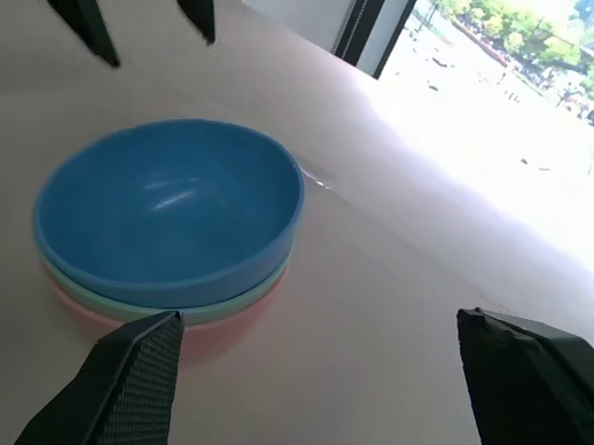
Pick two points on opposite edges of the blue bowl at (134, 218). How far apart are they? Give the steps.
Actual size ≈ 13.1 cm
Opposite edges: (34, 212), (294, 230)
Size in pixels = √((294 - 34)² + (230 - 212)²) = 261 px
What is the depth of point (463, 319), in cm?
9.7
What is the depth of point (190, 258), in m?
0.294
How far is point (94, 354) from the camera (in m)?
0.074
